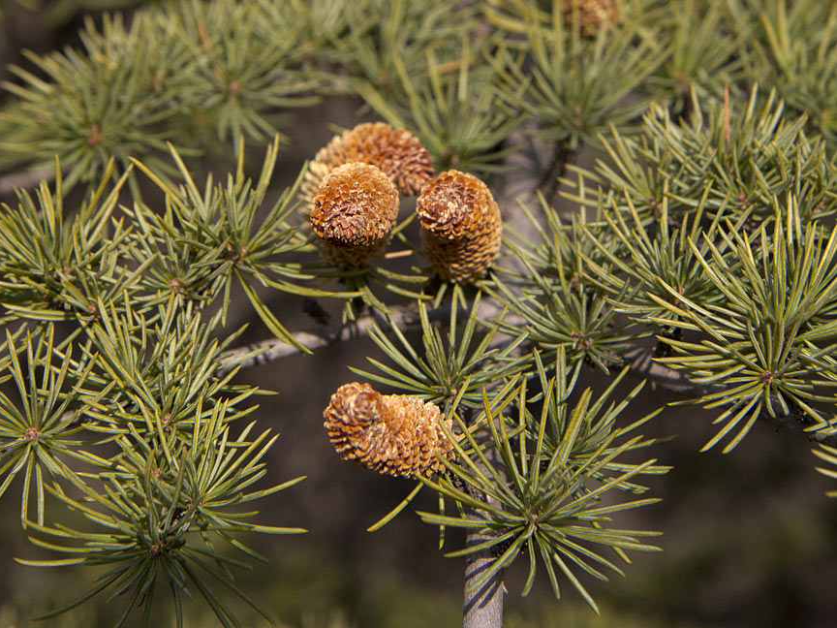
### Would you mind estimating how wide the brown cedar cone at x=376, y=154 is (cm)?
1.3

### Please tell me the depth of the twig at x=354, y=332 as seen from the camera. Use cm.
14.8

